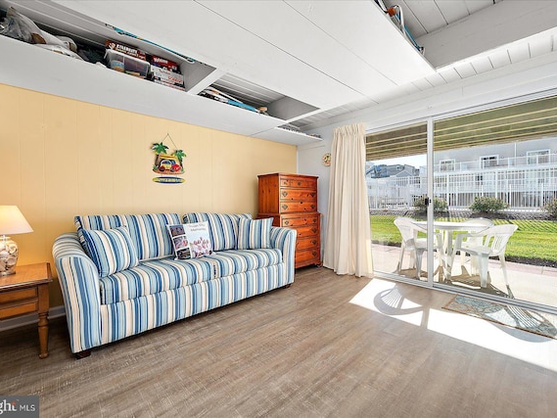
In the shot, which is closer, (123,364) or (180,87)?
(123,364)

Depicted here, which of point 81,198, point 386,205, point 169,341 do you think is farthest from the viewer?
point 386,205

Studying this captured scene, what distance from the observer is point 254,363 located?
1.75 metres

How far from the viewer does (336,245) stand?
3.98m

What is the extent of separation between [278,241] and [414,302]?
1.69m

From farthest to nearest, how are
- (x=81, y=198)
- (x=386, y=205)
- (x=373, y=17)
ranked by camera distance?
(x=386, y=205) > (x=81, y=198) > (x=373, y=17)

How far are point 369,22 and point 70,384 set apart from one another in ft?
9.52

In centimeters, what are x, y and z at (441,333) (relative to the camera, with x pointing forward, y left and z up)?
(208, -137, -104)

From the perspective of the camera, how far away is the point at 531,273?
2.59 meters

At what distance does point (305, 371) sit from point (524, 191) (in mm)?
2813

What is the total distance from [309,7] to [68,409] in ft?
8.46

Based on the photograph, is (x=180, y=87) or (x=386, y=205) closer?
(x=180, y=87)

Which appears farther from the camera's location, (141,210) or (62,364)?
(141,210)

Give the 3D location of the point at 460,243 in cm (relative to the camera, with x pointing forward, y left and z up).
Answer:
(303, -222, -42)

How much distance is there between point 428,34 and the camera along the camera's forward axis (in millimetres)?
2162

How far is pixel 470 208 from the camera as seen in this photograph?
2910 millimetres

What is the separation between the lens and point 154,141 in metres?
3.10

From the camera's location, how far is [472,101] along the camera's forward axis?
281cm

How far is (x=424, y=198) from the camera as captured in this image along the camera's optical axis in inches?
129

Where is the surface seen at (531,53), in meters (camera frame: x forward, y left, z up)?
(2.28, -2.34, 1.44)

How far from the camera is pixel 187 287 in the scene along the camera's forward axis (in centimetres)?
236

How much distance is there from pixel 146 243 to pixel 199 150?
1.44 m

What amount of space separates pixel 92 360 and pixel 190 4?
2.39 meters
